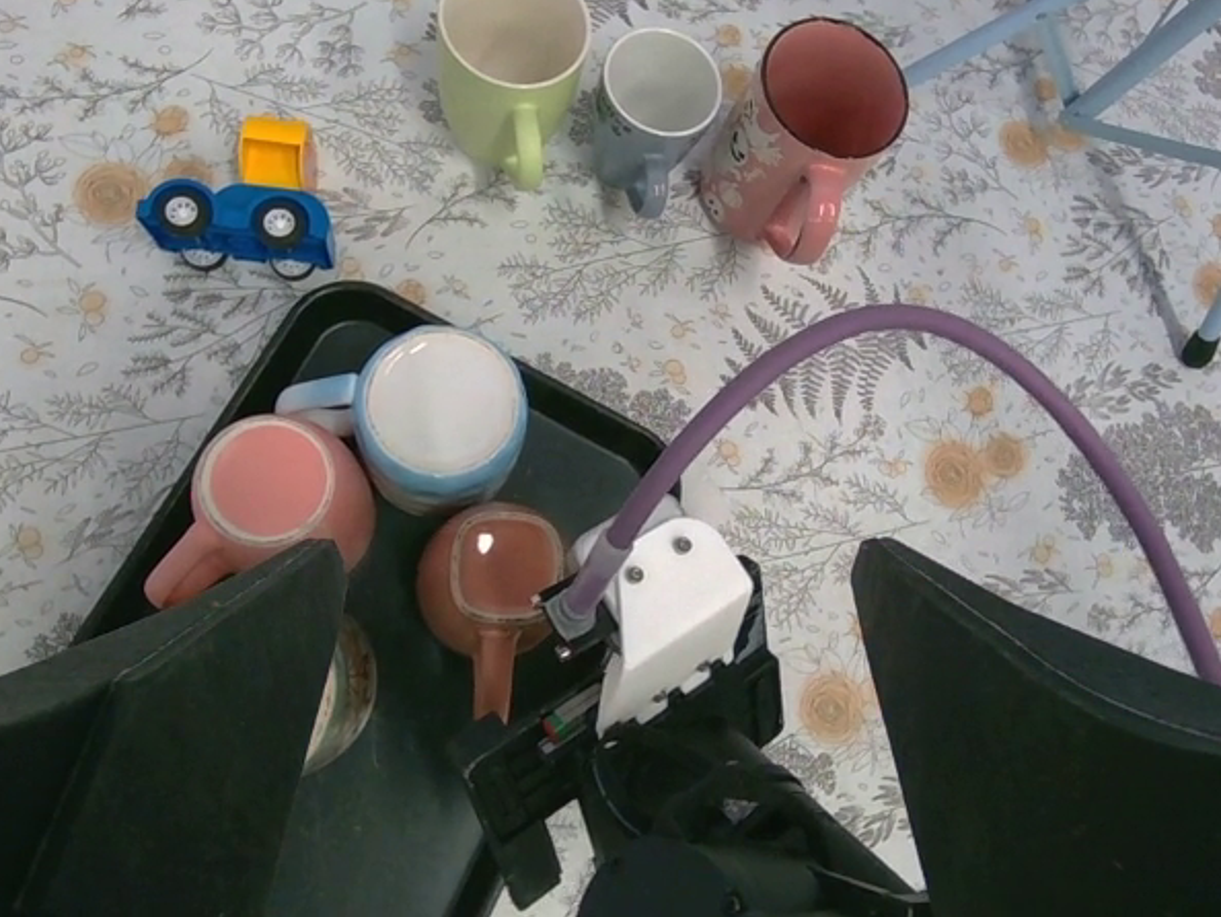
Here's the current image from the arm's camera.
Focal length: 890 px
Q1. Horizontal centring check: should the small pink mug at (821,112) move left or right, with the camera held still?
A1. left

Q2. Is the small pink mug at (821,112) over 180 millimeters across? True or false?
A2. false

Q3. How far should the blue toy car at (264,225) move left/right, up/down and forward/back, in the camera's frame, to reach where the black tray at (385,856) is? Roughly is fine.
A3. right by 66 millimeters, down by 325 millimeters, back by 10 millimeters

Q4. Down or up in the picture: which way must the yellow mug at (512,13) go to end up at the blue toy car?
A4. down

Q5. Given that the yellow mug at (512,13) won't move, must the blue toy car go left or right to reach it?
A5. right

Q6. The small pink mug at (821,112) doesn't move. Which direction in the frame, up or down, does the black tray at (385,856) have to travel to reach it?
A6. up

